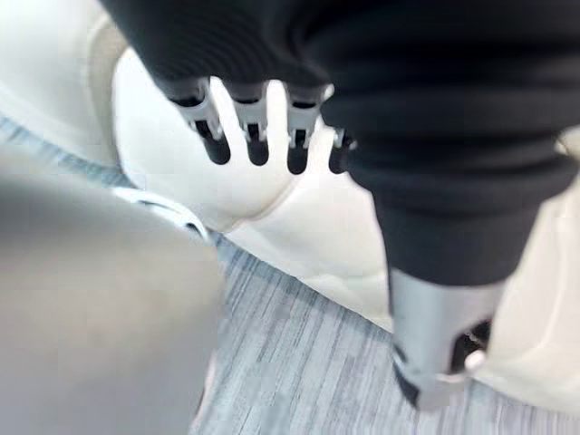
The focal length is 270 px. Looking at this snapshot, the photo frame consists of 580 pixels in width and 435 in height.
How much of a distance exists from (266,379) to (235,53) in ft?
2.351

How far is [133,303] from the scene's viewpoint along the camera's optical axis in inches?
5.13

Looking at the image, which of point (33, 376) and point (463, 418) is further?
point (463, 418)

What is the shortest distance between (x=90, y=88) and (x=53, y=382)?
0.289 m

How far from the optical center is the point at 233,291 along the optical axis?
2.112ft

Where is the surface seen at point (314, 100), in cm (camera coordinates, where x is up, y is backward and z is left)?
(4.5, -9.8, -0.6)

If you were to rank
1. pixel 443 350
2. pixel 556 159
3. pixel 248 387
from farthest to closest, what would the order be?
pixel 248 387, pixel 443 350, pixel 556 159

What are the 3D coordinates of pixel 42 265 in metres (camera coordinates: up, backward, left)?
(-0.015, -0.105, 0.098)

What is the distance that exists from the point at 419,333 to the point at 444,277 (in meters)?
0.020

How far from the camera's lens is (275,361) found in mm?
669

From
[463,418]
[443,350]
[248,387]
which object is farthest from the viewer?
[463,418]

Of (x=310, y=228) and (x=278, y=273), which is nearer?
(x=310, y=228)

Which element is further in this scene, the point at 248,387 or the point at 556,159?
the point at 248,387

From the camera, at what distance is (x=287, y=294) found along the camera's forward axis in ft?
2.307

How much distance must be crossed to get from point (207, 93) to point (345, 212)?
263 mm

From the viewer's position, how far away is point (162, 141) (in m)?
0.309

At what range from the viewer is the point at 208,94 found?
112 millimetres

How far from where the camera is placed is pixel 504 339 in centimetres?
49.1

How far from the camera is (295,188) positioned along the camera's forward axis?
33.1 cm

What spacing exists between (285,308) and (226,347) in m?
0.165

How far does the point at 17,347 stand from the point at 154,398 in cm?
7.1

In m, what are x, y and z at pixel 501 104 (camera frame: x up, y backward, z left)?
(0.019, -0.043, -0.032)

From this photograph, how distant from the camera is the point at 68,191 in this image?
12.7cm
